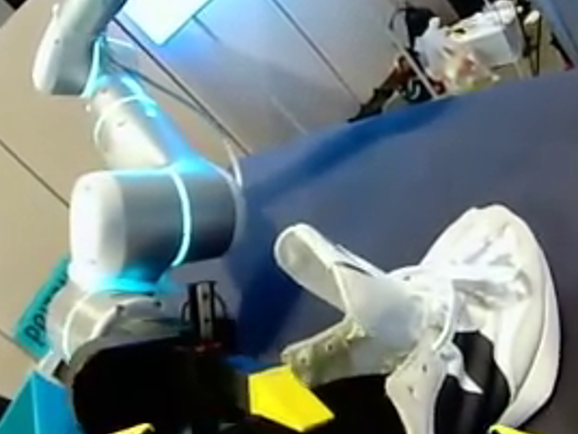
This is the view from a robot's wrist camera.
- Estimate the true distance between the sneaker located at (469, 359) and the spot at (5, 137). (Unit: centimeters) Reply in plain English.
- As the crow flies, the sneaker located at (469, 359) to the spot at (5, 137) is 232.6 cm.
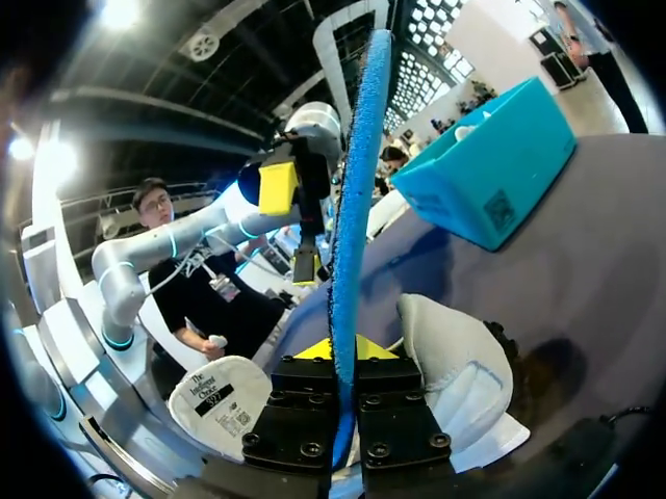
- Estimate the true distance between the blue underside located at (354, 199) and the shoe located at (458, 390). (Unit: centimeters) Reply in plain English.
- As the crow flies, the blue underside located at (354, 199) to the shoe located at (458, 390) is 8.2 cm.
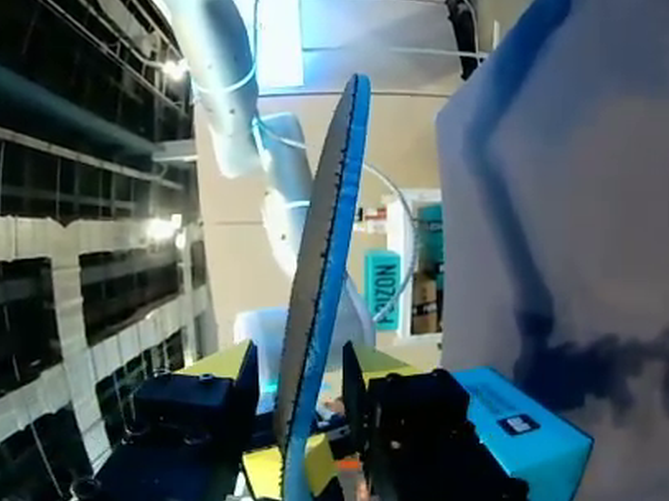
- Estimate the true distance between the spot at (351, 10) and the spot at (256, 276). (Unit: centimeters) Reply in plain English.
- As the crow flies, the spot at (351, 10) to the spot at (256, 276) is 193.8 cm.
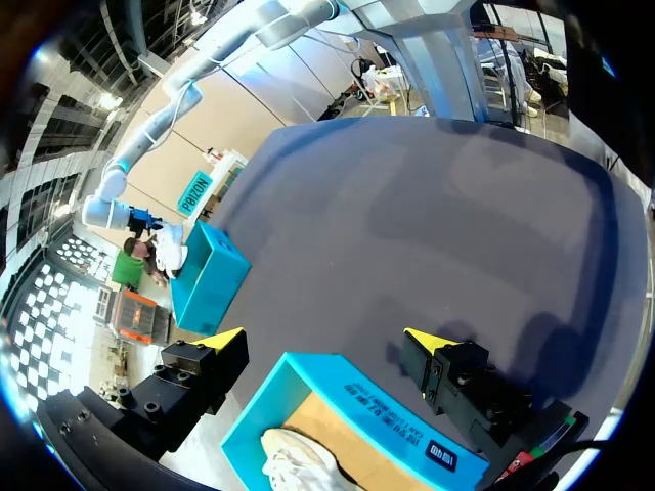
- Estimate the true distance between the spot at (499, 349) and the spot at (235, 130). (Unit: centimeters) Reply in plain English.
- As the crow flies, the spot at (499, 349) to the spot at (235, 130) is 255.7 cm.
